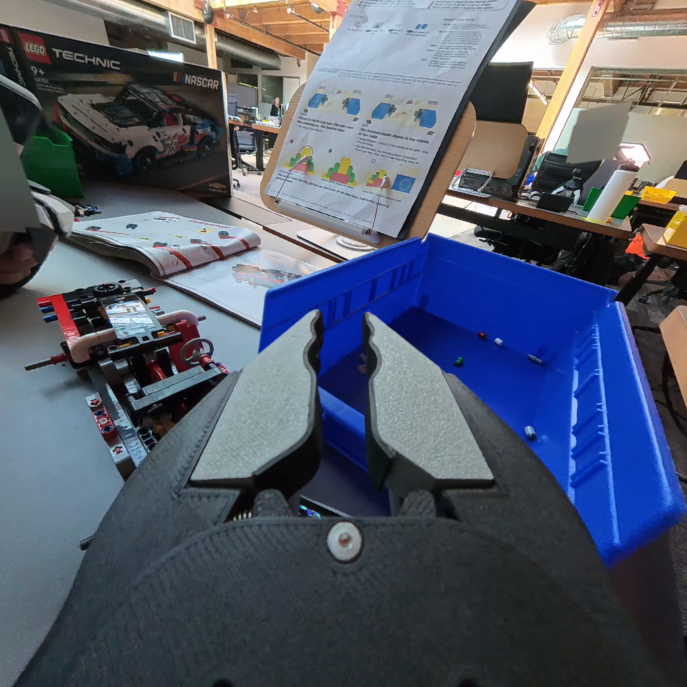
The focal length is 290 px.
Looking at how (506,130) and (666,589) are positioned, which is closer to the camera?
(666,589)

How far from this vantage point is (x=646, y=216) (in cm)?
268.8

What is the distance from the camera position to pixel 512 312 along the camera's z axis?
0.353m

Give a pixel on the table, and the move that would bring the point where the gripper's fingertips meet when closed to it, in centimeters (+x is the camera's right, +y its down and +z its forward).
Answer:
(44,464), offset (-18.3, 8.9, 2.4)

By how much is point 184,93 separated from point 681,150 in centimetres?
699.7

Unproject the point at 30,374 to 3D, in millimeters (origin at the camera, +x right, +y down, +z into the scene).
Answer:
(-250, 24, 230)

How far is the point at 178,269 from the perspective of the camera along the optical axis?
0.391m

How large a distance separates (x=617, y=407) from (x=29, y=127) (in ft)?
1.820

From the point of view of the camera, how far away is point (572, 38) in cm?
460.0

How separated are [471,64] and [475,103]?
1.213m

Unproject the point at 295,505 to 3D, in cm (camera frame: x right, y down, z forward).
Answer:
(-2.9, 10.0, 17.7)

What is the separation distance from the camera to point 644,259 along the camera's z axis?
2.880 m

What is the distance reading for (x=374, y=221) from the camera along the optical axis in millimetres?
447

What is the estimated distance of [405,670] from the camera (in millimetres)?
37

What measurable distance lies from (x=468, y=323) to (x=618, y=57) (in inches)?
291.29

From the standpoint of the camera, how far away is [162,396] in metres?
0.172

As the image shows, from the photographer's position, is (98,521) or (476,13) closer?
(98,521)

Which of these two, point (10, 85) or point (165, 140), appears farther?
point (165, 140)
